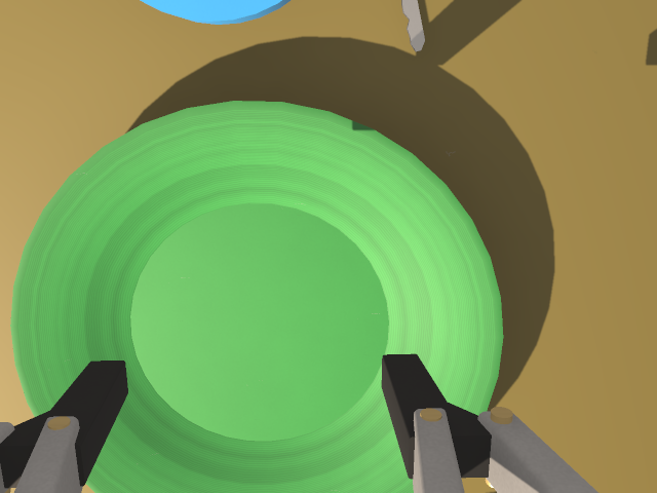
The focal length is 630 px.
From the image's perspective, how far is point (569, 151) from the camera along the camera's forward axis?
0.252 metres

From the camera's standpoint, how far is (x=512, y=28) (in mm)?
237

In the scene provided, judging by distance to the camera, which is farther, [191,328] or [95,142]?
[191,328]

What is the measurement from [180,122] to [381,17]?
8.3 cm

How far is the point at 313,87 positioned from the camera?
24.0cm

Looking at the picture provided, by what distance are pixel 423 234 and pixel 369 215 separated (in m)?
0.022

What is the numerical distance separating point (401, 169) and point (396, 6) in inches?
2.38

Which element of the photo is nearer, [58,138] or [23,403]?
[58,138]

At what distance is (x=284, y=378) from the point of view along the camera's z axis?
0.888 feet

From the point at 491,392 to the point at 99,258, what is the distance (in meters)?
0.163

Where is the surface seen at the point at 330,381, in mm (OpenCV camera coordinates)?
(1, 58, 272)

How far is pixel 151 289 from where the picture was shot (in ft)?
0.840

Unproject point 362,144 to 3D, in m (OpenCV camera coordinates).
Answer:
(0.012, -0.036, 0.225)

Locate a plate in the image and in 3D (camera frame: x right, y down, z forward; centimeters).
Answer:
(255, 300), at (-3.0, 2.2, 26.0)

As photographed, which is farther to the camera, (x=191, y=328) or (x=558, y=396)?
(x=558, y=396)

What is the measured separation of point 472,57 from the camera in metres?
0.239

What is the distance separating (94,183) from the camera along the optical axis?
0.737 feet

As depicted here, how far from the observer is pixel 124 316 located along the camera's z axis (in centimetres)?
25.8
